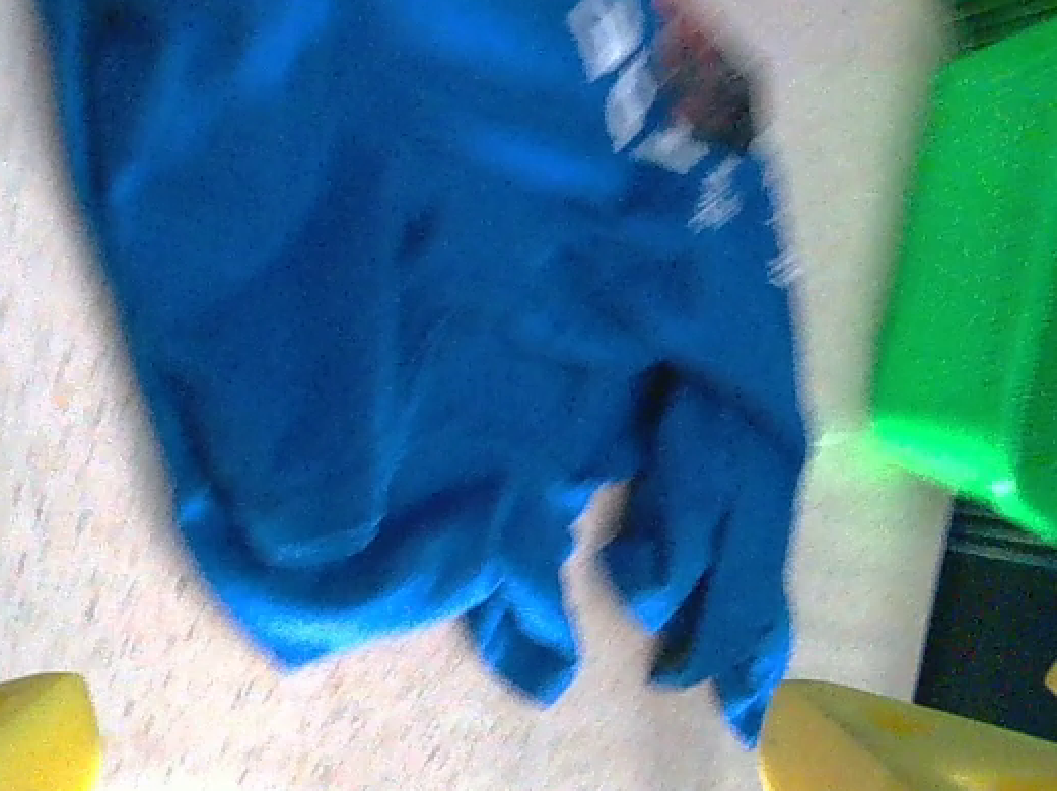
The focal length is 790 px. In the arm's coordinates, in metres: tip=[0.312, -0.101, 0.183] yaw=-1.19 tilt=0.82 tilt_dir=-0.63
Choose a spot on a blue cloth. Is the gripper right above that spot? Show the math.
Blue cloth: pixel (437, 280)
Where the gripper would land: (28, 515)
Gap right in the image ≈ 0.137 m
Gap up in the image ≈ 0.072 m
Image right, in the arm's axes = (cos(yaw), sin(yaw)) = (cos(-1.19), sin(-1.19)) = (0.372, -0.928)
Image up, in the arm's axes = (-sin(yaw), cos(yaw)) = (0.928, 0.372)
Move = gap right × image right + gap up × image up = 0.137 × (0.372, -0.928) + 0.072 × (0.928, 0.372) = (0.118, -0.100) m
New position = tip + move = (0.312, -0.101) + (0.118, -0.100) = (0.430, -0.201) m
Distance to move = √(0.118² + (-0.100)²) = 0.155 m
Lined up (within 0.02 m)? 0.155 ≥ 0.02, so no
